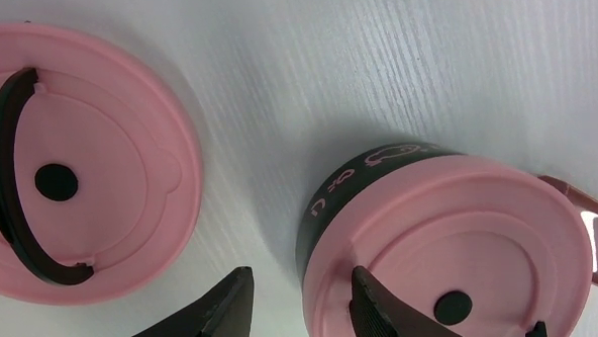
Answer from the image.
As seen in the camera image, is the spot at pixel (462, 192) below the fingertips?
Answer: no
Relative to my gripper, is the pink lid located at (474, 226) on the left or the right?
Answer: right
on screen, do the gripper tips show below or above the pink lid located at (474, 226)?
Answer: below
